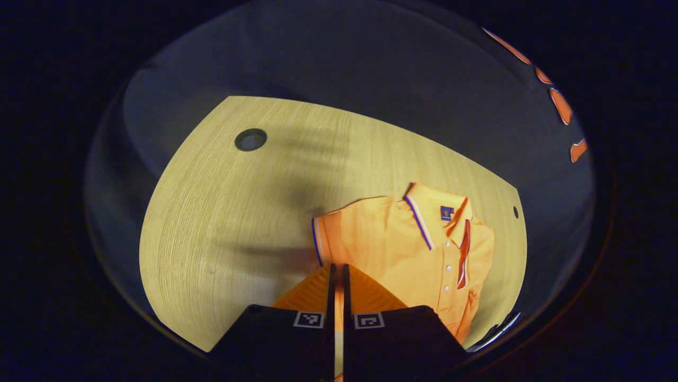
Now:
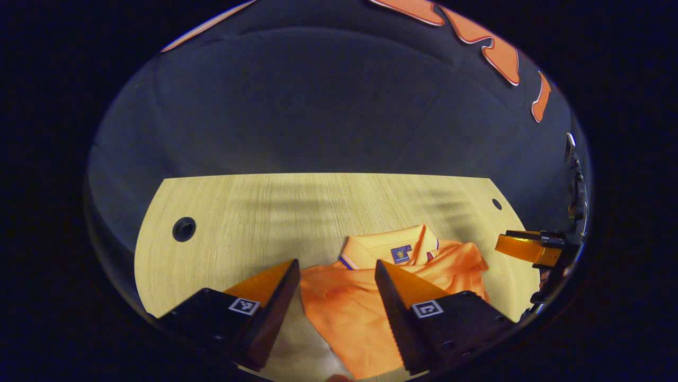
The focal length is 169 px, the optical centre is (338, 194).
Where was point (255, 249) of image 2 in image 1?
[330, 169]
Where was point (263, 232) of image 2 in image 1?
[341, 157]
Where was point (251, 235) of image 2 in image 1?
[328, 157]
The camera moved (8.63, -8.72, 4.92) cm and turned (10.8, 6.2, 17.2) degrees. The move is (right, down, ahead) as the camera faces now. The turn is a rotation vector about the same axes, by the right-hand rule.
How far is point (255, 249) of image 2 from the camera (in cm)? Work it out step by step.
Match in image 1: (330, 169)
Lens distortion: too large to triangulate
Depth ≈ 24.2 cm
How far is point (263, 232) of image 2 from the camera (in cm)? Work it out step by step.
Match in image 1: (341, 157)
Lens distortion: too large to triangulate
Depth ≈ 26.6 cm
